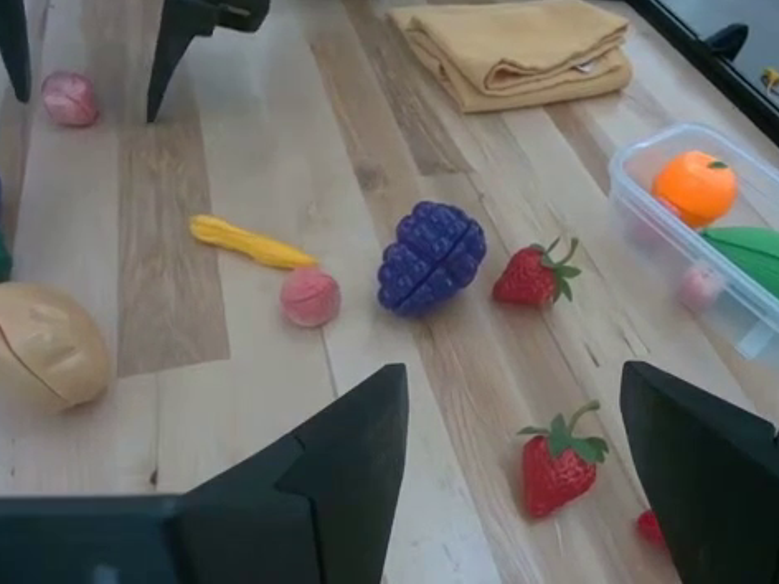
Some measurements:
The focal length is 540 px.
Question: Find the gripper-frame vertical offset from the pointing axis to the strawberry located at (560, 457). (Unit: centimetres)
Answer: Down 8.9 cm

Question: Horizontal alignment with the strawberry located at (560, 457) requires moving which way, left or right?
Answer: Right

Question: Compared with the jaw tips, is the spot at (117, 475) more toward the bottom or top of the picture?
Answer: Bottom

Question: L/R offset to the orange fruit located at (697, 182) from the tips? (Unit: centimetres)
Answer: Right 14.2 cm

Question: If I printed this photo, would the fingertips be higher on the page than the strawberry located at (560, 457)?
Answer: Yes

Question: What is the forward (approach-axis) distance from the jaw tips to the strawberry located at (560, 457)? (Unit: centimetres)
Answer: About 9.1 cm

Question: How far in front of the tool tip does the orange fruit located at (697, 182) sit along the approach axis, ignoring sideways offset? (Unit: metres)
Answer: About 0.260 m

